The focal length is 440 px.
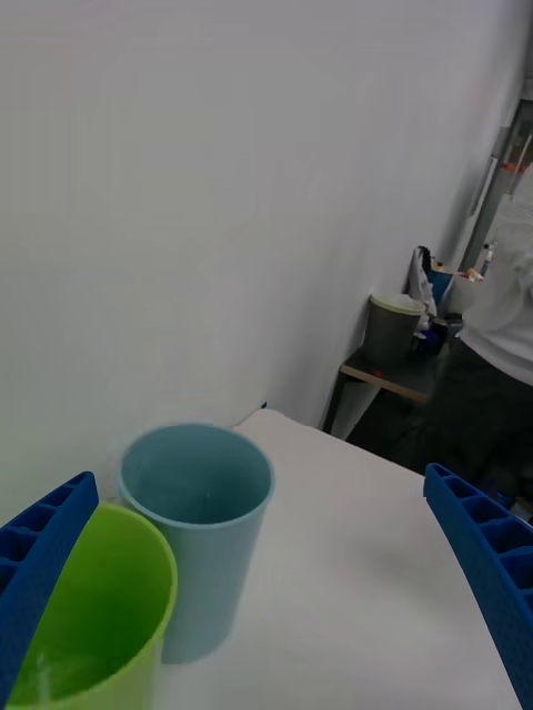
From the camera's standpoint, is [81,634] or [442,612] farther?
[442,612]

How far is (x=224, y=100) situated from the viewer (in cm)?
54.1

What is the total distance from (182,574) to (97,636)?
0.426 feet

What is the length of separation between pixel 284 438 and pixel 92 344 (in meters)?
0.51

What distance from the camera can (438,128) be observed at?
1591mm

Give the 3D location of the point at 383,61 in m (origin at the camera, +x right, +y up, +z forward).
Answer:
(0.256, 0.640, 0.934)

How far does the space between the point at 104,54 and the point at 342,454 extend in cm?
75.7

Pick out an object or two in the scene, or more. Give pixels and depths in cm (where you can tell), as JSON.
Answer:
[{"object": "blue bin", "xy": [200, 521]}, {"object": "green bin", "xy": [96, 605], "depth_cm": 42.9}]

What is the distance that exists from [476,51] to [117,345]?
1.92 meters

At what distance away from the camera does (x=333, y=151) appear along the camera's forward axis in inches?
34.66

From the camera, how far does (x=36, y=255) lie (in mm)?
394

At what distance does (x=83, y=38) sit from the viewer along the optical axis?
362mm

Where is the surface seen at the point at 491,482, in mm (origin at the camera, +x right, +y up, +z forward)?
(587, -324, 1124)

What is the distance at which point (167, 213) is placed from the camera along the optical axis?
52.5 cm

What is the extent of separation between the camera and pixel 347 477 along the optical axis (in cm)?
83.1

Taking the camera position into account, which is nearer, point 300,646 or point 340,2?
point 300,646

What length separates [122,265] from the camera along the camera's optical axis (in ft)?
1.62

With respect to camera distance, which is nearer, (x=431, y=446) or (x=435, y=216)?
(x=431, y=446)
